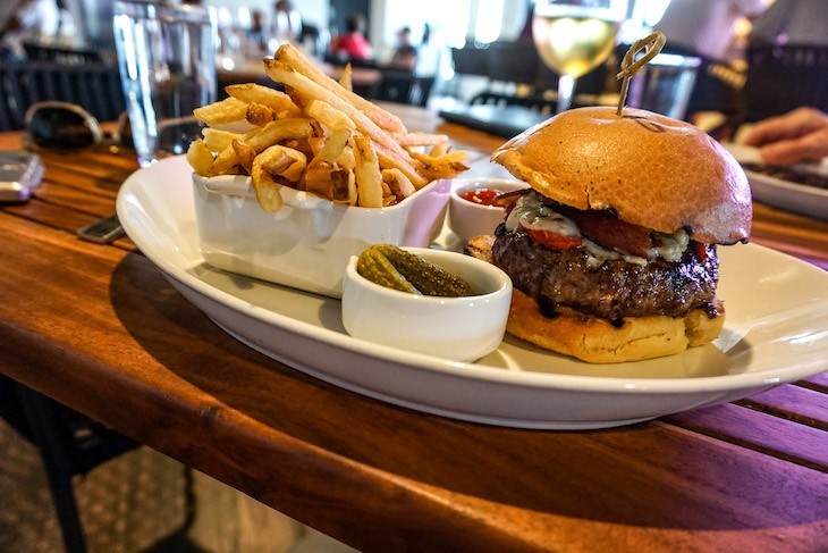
Is it more than 74 cm from the camera to the bottom bun at (608, 335)?
=> No
Is it more than 52 cm from the camera to the beef patty?
=> No
Is it more than 60 cm from the camera to the melted blue cheese?
=> No
